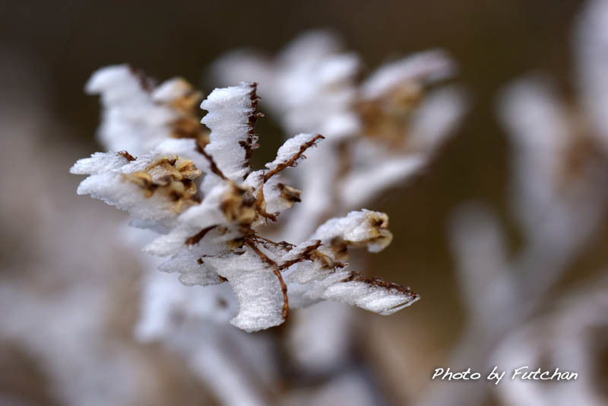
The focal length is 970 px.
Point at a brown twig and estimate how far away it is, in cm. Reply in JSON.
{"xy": [292, 158], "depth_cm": 12.0}
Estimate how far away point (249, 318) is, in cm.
12.0
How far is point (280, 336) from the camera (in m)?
0.158
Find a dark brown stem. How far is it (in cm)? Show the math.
Position in the image: (276, 273)
Edges: (248, 236), (288, 314)
Size in pixels = sqrt((288 - 248)**2 + (314 - 236)**2) = 88 px
True size ~ 1.1 cm
Distance = focal length * true size / size in pixels = 970 * 1.1 / 88 = 12.1 cm
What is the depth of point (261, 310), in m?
0.121
